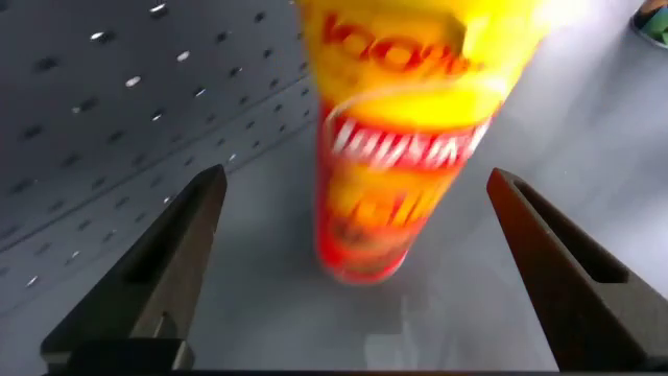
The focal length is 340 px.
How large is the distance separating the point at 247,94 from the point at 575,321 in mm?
222

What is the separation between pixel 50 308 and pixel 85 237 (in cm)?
5.4

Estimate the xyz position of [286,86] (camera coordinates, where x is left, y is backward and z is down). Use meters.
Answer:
(0.034, -0.255, -0.079)

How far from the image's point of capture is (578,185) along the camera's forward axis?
26.6 cm

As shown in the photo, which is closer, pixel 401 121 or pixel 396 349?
pixel 401 121

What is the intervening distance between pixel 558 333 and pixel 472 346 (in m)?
0.14

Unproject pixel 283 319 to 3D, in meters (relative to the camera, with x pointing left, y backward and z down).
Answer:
(0.033, -0.230, 0.084)

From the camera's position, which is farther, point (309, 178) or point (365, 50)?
point (309, 178)

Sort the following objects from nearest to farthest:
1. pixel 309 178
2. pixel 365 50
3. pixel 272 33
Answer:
pixel 365 50 → pixel 272 33 → pixel 309 178

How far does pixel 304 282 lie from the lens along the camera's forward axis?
24.1cm

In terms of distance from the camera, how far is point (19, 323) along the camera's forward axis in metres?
0.23

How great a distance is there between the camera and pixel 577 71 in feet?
1.07

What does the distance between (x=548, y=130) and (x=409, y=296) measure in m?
0.19

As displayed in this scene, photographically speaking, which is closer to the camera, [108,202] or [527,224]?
[527,224]

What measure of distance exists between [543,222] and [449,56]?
0.190ft

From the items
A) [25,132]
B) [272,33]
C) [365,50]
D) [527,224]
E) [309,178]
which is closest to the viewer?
[365,50]

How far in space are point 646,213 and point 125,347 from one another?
1.091ft

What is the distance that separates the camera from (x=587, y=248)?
8.9 cm

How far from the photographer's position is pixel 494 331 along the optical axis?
21.3 cm

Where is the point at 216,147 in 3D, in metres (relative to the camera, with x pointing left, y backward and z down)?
(0.087, -0.258, -0.034)

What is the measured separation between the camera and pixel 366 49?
0.235ft

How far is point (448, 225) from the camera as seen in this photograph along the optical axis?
248mm

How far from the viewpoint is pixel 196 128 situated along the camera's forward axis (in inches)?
9.43
